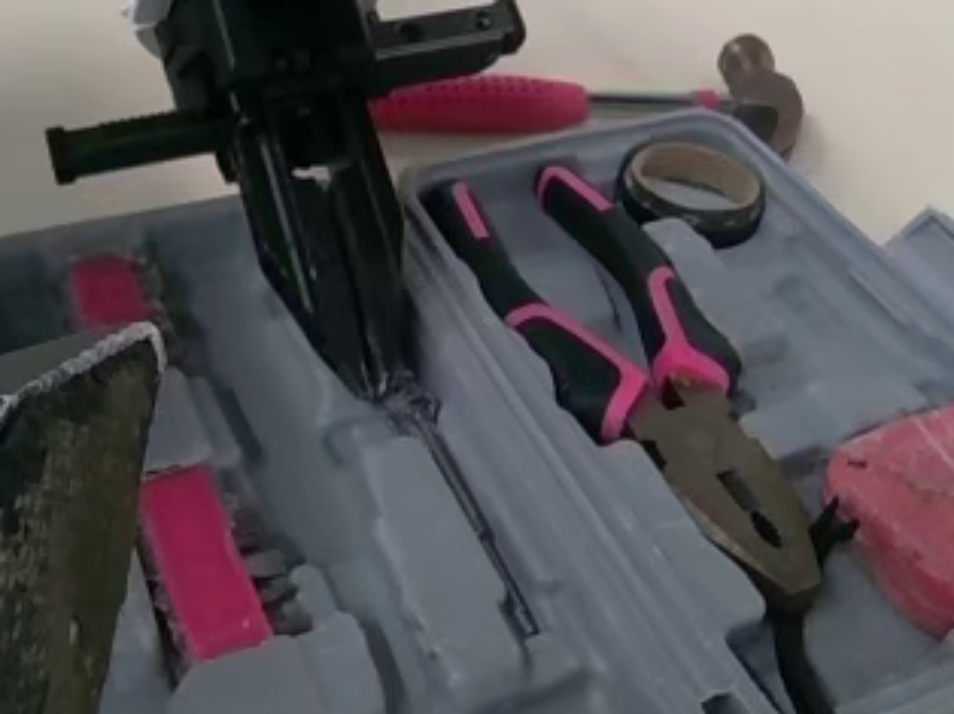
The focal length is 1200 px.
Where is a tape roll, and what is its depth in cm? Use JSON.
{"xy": [654, 168], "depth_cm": 36.7}
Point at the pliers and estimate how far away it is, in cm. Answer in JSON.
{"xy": [676, 408], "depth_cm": 28.2}
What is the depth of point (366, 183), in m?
0.285
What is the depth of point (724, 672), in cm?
22.5
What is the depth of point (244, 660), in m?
0.221
